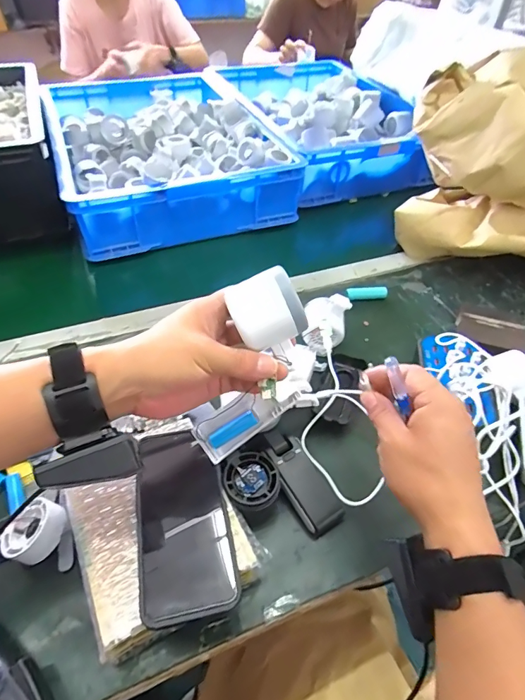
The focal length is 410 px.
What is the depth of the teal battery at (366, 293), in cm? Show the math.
Opposite edges: (346, 295), (388, 293)
True span ≈ 6.9 cm
Span in the image = √((388 - 346)² + (295 - 293)²) = 42 px
Distance from the camera = focal length × true span / span in the image = 410 × 6.9 / 42 = 67.4 cm
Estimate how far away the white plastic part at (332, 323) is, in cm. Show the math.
Opposite edges: (324, 297), (324, 356)
True span ≈ 8.4 cm
Span in the image = 356 - 297 = 59 px
Distance from the camera = focal length × true span / span in the image = 410 × 8.4 / 59 = 58.4 cm
